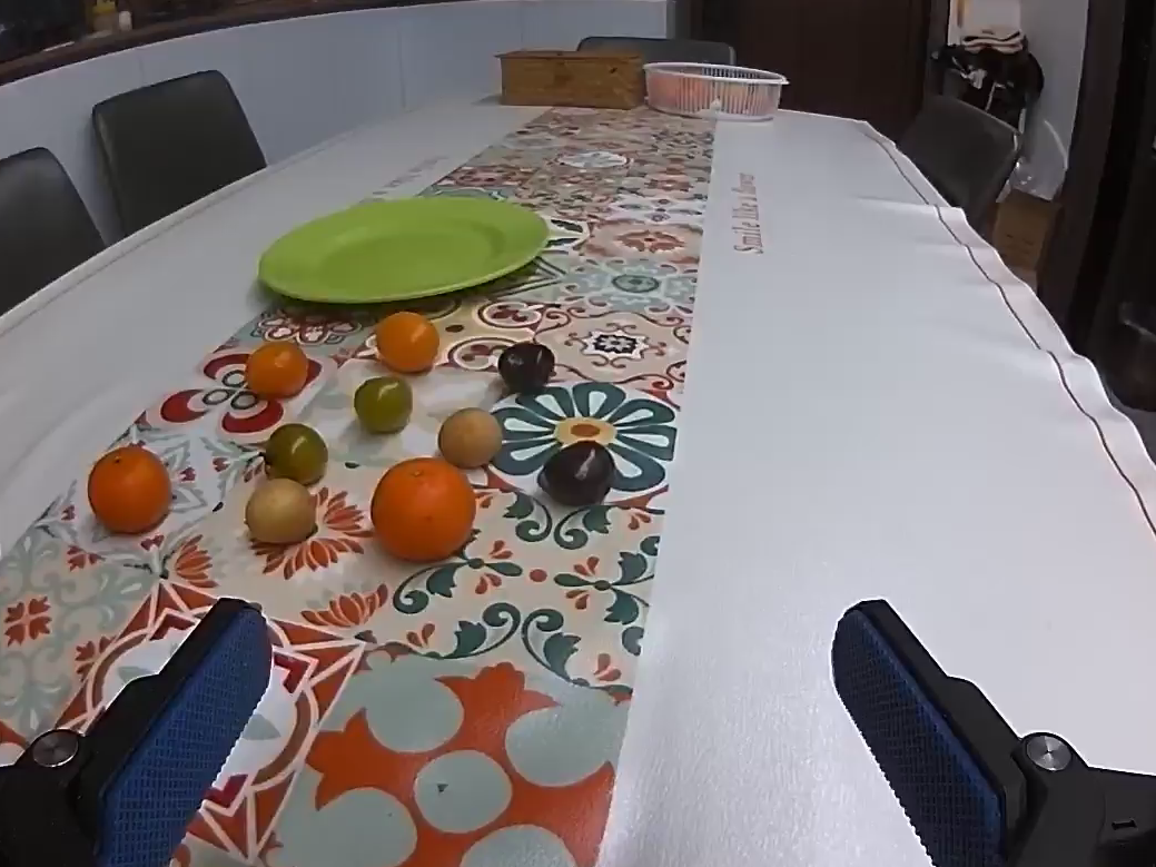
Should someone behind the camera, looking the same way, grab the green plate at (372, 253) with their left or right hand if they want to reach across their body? right
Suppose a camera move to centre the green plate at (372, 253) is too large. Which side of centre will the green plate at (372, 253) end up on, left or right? right
